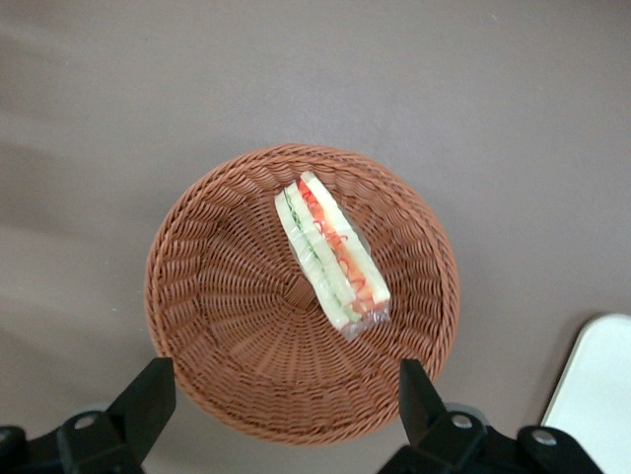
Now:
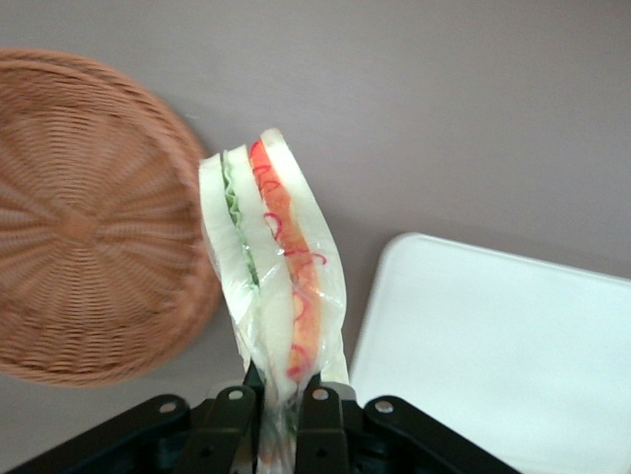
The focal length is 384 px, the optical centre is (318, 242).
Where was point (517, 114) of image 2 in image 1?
out of view
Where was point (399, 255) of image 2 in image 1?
[594, 337]
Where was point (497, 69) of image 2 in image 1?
out of view
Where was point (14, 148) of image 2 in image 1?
[258, 221]
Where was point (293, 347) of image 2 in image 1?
moved
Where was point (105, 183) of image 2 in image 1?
hidden
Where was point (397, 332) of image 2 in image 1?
[583, 411]
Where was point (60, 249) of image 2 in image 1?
[281, 313]
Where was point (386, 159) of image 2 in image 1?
[592, 246]
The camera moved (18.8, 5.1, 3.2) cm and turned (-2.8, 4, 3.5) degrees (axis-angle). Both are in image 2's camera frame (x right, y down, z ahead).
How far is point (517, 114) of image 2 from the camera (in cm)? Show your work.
Match in image 1: out of view, so can't triangulate
Depth by eye ≈ 38.0 cm
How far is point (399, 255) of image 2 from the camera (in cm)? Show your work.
Match in image 1: (594, 337)
Lens distortion: small
Without the rotation = (594, 337) rotated by (2.8, -4, -3.5) degrees = (557, 298)
Parallax in x = 557 - 399 = 158 px
Pixels from centre = 557 - 318 = 239 px
Depth = (focal length * move right - pixels from centre * move ahead) / parallax = (384 * 18.8 - 239 * 3.2) / 158 = (7219.2 - 764.8) / 158 = 6454.4 / 158 = 40.9 cm
